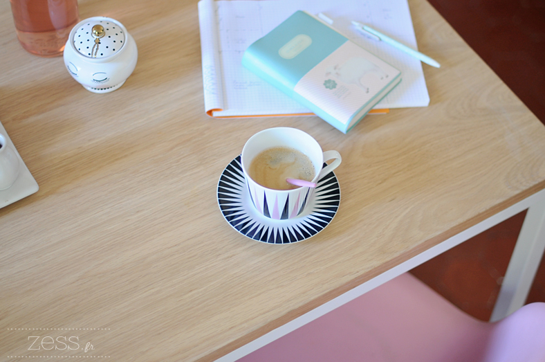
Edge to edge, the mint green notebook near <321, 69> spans 0.104 m.
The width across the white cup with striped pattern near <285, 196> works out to 0.090 m.
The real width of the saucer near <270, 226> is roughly 0.134 m.
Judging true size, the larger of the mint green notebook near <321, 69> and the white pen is the mint green notebook.
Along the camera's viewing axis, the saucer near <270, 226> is 0.786 m out.
